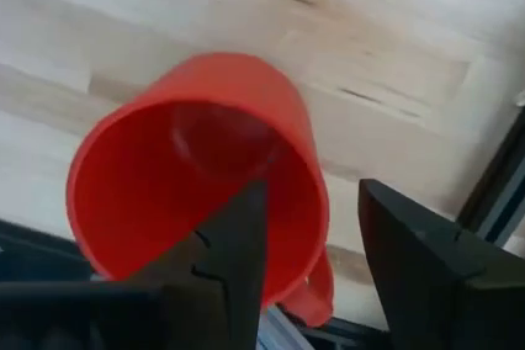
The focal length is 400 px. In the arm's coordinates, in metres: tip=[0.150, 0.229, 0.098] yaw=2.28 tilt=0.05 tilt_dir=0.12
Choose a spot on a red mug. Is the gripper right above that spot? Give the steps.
Red mug: pixel (199, 163)
Where the gripper would land: (310, 82)
Error right in the picture ≈ -0.058 m
Error up in the picture ≈ -0.042 m
Picture right, in the arm's axes = (cos(yaw), sin(yaw)) = (cos(2.28), sin(2.28)) = (-0.651, 0.759)
Picture up, in the arm's axes = (-sin(yaw), cos(yaw)) = (-0.759, -0.651)
Move = error right * picture right + error up * picture up = -0.058 * (-0.651, 0.759) + (-0.042) * (-0.759, -0.651) = (0.070, -0.017) m
Target = tip + move = (0.150, 0.229) + (0.070, -0.017) = (0.220, 0.212) m
Length of the move = sqrt(0.070^2 + (-0.017)^2) = 0.072 m
Lined up (within 0.02 m)? 0.072 >= 0.02, so no
